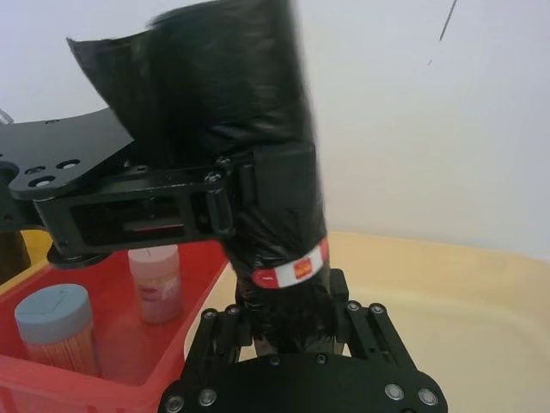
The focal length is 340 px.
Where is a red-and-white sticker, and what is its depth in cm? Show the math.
Pixel: (293, 273)
Edge pixels: (259, 285), (327, 253)
Size in the image = sqrt((327 - 259)^2 + (285 - 253)^2) = 75 px
True size: about 2.9 cm
Depth = focal length * true size / size in the image = 340 * 2.9 / 75 = 13.1 cm
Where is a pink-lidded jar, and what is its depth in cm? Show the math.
Pixel: (155, 264)
Edge pixels: (135, 287), (180, 281)
Size in the image = sqrt((180 - 135)^2 + (287 - 281)^2) = 45 px
True size: about 4.4 cm
Depth = focal length * true size / size in the image = 340 * 4.4 / 45 = 33.2 cm
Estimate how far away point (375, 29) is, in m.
0.355
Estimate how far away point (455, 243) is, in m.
0.445
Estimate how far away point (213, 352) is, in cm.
13.2
